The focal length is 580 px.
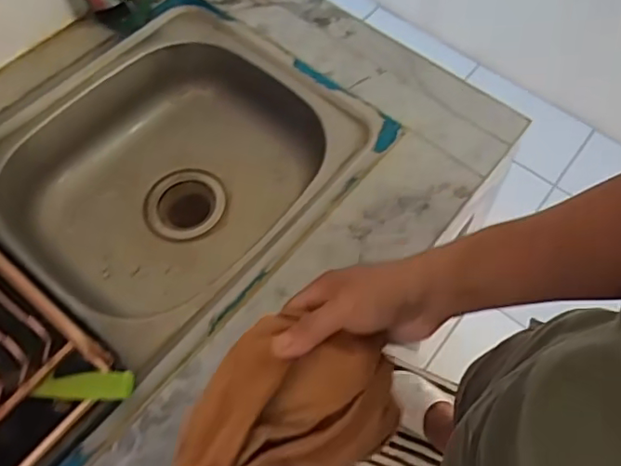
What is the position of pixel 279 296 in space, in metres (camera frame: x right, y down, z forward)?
(-0.031, 0.063, 0.626)

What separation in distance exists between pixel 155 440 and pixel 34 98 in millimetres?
463

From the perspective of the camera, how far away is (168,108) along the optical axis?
0.849m

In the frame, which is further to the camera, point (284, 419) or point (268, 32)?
point (268, 32)

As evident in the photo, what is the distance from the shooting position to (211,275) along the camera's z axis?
2.537 ft

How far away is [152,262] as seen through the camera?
77.9 centimetres

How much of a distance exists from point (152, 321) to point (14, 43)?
0.431 metres

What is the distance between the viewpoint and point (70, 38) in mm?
785

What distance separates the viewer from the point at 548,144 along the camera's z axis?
153.3 cm

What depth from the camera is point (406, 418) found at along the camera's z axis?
130.8cm

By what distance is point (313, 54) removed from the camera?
0.782 m

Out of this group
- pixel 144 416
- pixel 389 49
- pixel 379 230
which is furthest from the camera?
pixel 389 49

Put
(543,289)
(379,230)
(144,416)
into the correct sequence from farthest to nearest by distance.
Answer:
(379,230)
(144,416)
(543,289)

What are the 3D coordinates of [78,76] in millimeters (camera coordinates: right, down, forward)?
(-307, -211, 785)

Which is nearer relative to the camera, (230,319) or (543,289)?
(543,289)

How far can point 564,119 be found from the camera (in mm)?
1495

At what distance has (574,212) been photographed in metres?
0.418

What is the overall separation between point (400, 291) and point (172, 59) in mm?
572

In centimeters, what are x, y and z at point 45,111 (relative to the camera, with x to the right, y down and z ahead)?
(-33.9, -16.0, 76.6)

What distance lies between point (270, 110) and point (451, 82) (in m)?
0.266

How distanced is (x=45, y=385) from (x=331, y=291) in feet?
0.884

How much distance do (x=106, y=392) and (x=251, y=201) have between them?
38.7cm
